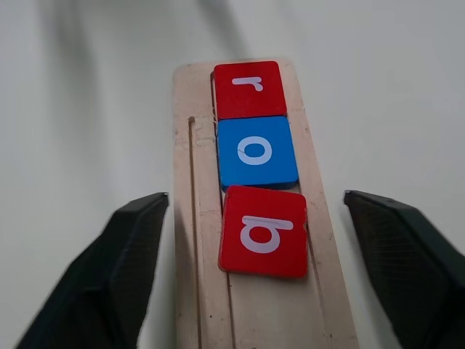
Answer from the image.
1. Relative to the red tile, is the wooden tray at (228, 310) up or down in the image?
Down.
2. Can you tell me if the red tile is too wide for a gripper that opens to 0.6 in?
Yep.
